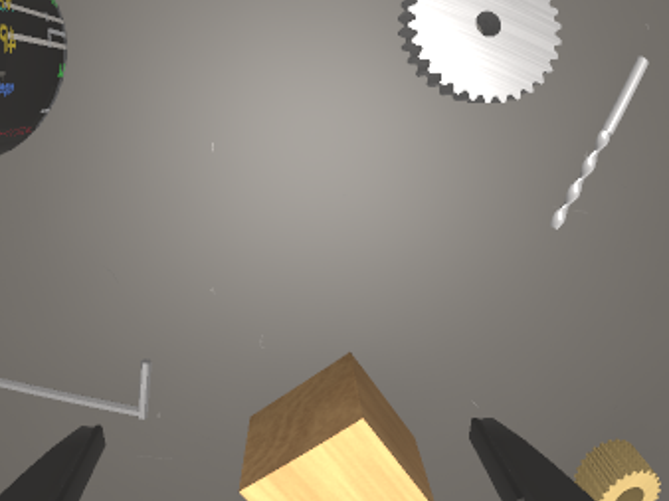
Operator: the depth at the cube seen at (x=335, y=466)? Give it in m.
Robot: 0.145 m
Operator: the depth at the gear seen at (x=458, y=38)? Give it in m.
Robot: 0.144 m
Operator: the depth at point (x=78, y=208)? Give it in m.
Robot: 0.165 m
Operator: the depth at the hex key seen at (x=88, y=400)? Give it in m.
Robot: 0.179 m
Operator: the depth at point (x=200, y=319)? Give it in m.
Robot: 0.177 m
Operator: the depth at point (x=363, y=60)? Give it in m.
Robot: 0.160 m
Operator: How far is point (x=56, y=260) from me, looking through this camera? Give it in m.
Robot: 0.169 m
